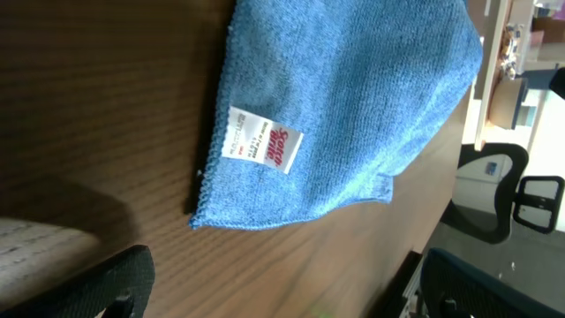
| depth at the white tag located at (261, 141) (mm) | 128 |
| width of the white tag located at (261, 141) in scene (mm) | 20 |
